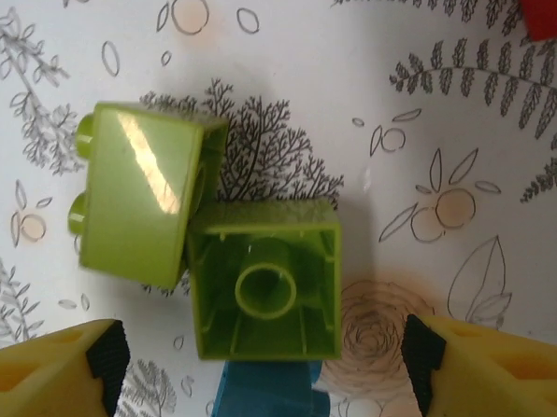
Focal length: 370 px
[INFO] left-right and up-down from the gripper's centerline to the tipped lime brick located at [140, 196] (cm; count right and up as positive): [-2.3, 4.4]
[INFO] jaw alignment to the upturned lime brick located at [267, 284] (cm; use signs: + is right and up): [0.1, 1.5]
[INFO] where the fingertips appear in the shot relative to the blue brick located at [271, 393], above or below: above
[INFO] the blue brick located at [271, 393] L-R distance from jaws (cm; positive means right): 0.1
